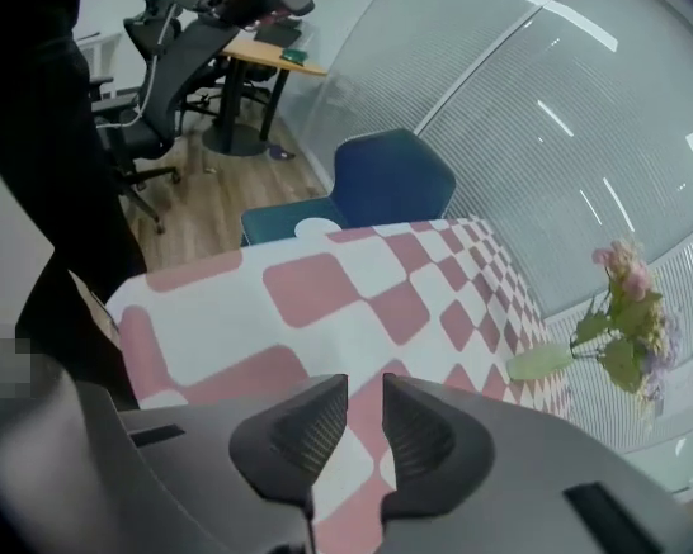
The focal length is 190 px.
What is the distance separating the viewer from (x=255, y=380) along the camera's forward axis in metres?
0.131

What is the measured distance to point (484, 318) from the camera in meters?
0.326

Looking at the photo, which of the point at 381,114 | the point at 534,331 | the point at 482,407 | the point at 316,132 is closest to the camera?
the point at 482,407

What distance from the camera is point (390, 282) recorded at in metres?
0.246

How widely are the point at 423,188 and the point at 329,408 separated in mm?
657

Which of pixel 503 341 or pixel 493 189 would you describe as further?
pixel 493 189

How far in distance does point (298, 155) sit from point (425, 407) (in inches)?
81.45

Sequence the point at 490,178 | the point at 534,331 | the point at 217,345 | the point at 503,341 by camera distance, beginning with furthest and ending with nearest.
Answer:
the point at 490,178 → the point at 534,331 → the point at 503,341 → the point at 217,345

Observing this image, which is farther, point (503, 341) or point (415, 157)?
point (415, 157)

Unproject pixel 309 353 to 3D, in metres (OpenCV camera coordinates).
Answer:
(-0.033, 0.066, 0.160)

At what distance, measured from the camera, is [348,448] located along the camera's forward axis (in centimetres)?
13.1

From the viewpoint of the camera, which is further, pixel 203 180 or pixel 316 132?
pixel 316 132

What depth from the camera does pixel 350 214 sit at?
2.540ft

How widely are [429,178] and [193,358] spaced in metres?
0.697

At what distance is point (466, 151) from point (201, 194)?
151.4cm

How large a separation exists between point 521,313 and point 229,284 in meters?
0.732

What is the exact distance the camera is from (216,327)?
5.36 inches

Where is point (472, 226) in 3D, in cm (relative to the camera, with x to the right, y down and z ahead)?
(43.3, -17.9, 57.4)

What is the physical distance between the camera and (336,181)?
75.1 cm

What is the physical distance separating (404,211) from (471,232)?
9.19 inches

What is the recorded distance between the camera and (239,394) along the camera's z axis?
0.121 m

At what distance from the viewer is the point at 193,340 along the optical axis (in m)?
0.124

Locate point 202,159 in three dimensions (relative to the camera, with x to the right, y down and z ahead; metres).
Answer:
(-1.080, -0.866, 1.139)
